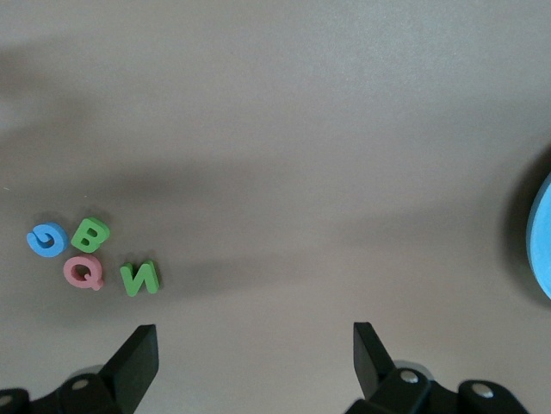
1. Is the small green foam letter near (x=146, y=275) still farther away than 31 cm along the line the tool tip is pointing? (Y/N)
N
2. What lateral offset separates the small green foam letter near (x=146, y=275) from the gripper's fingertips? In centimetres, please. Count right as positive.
-11.0
